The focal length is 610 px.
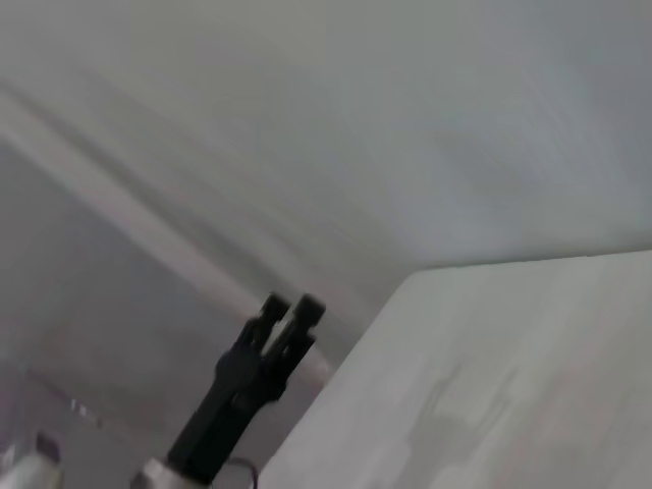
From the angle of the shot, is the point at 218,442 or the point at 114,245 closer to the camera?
the point at 218,442

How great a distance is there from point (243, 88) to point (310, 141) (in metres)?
0.093

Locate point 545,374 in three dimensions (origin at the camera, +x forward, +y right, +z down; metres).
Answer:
(0.452, 0.155, 0.093)

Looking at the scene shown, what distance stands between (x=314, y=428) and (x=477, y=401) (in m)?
0.245

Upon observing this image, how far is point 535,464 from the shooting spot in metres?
0.398

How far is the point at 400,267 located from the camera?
0.793m

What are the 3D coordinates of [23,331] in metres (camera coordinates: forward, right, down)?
(1.289, -0.639, 0.177)

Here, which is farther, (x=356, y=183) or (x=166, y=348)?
(x=166, y=348)

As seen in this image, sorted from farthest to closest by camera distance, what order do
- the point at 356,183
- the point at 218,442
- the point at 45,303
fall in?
1. the point at 45,303
2. the point at 356,183
3. the point at 218,442

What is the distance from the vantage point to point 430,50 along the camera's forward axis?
470mm

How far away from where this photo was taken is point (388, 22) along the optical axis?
1.559 feet

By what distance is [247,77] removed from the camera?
66.5cm

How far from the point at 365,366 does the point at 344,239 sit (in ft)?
0.647

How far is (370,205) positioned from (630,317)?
0.344 m

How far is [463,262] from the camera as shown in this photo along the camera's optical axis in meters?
0.685

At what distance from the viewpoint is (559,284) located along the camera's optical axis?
0.520 m

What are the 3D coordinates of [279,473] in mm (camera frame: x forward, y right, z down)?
(664, -57, 243)

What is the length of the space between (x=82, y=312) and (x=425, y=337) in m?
0.922

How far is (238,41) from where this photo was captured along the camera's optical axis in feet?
2.031

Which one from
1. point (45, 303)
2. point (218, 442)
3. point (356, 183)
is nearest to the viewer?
point (218, 442)

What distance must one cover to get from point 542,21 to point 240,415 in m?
0.315

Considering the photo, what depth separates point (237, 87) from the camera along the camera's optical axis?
0.692m

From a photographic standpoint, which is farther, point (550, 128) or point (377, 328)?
point (377, 328)
